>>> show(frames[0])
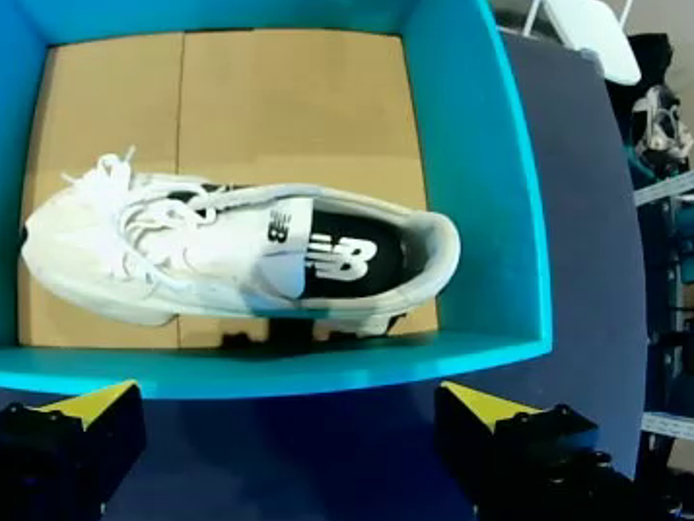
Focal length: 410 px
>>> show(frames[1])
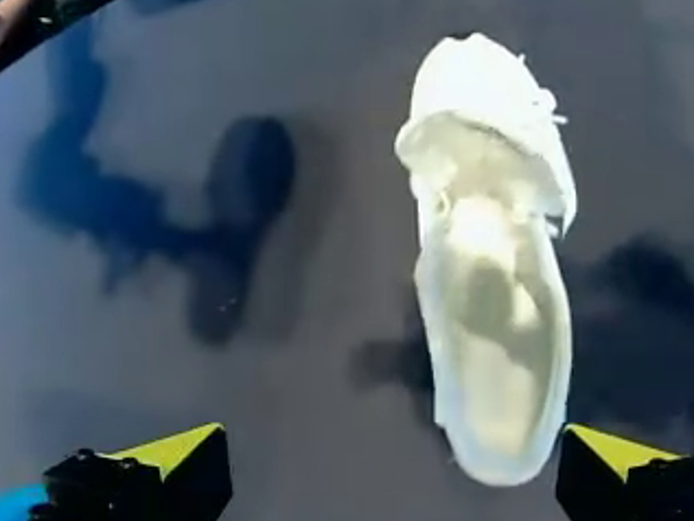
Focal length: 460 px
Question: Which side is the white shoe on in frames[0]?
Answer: left

